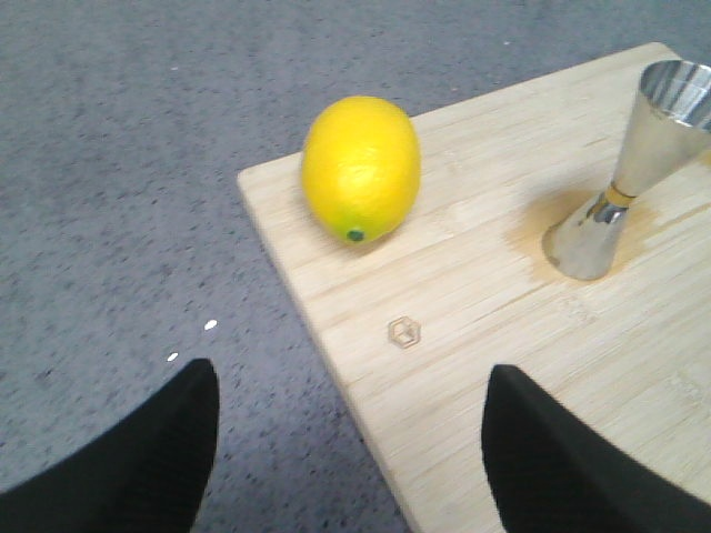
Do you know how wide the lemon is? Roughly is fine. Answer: 60 mm
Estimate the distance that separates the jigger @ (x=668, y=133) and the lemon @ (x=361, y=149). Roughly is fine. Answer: 132 mm
